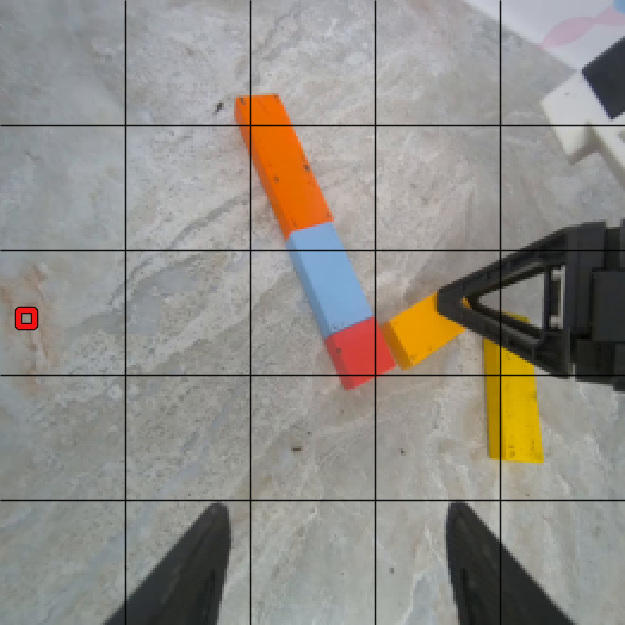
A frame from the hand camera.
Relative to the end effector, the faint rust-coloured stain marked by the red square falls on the left.
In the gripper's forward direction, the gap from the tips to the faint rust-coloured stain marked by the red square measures 80 millimetres.
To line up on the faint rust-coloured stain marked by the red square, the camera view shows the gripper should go up.
